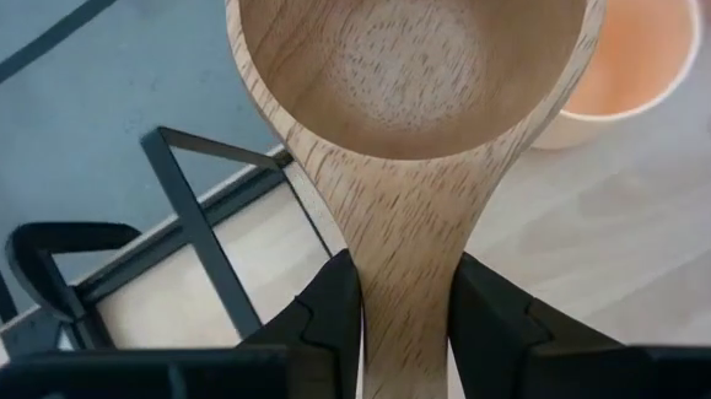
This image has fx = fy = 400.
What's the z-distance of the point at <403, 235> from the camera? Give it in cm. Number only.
8.8
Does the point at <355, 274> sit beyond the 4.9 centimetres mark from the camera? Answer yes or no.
Yes
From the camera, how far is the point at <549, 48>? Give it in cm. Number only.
9.8
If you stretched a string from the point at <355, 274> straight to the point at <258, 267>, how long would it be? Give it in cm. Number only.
26.4
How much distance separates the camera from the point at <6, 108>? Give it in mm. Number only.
1455
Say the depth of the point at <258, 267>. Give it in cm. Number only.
33.6
